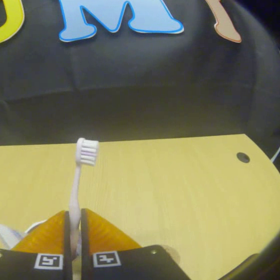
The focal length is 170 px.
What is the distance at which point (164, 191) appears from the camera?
32.9cm

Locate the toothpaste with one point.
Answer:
(5, 233)

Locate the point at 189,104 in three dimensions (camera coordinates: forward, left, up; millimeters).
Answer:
(481, -164, 121)

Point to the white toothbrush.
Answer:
[75,206]

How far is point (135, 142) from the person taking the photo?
500 mm

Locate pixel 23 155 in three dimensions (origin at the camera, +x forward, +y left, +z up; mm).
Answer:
(393, 349, -54)

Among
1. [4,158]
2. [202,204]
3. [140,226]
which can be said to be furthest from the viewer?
[4,158]

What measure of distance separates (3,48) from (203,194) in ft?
2.265

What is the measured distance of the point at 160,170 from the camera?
0.389 m

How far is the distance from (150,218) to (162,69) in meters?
0.401

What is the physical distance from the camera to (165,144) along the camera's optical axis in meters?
0.496

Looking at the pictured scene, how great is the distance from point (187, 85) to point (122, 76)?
0.196 meters

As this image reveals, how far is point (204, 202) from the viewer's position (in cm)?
30.7

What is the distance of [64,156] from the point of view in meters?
0.410

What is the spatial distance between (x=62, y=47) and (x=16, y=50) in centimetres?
14.4

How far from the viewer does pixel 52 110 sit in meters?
0.419

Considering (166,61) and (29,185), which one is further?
(166,61)

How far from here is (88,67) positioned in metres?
0.374
